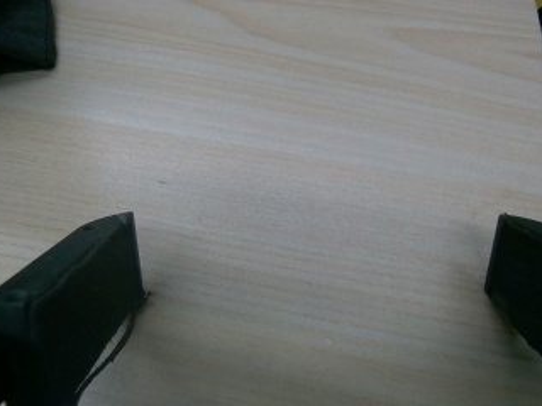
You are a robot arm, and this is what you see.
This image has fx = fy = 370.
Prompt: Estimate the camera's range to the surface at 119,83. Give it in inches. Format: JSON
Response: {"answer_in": 6.0}

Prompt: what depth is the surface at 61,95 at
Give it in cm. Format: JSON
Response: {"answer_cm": 15.1}

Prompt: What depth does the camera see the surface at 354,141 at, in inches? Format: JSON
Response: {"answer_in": 5.5}

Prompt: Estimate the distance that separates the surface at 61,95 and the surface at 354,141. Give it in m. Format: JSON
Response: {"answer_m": 0.120}

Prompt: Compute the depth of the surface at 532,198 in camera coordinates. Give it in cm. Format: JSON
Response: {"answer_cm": 12.8}

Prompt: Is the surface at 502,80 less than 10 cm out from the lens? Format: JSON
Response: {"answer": false}

